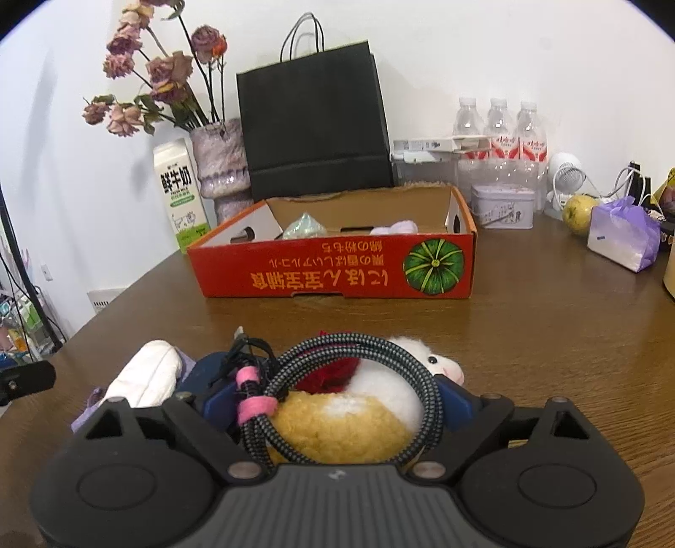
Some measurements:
Estimate the true distance between pixel (206, 114) and pixel (579, 264). Answer in a sentence.
Answer: Pixel (206, 114) and pixel (579, 264) sit about 734 mm from each other.
Given pixel (234, 124) and pixel (286, 268), return the one closer to the camera. Answer in a sentence.
Answer: Of pixel (234, 124) and pixel (286, 268), the camera is closer to pixel (286, 268).
What's the distance from my viewpoint to pixel (579, 264)? Answer in a sentence.
Answer: The estimated depth of pixel (579, 264) from the camera is 324 mm.
Which one is more in the foreground, pixel (206, 114) or pixel (543, 297)? Answer in a sentence.
Answer: The nearer to the camera, of pixel (206, 114) and pixel (543, 297), is pixel (543, 297).
Let me know the depth of pixel (309, 240). Answer in a sentence.
Answer: The distance from the camera to pixel (309, 240) is 301 mm.
Measure pixel (309, 240) to pixel (286, 268), straight line. Answer in a sentence.
Answer: In the real scene, pixel (309, 240) and pixel (286, 268) are separated by 44 mm, point to point.
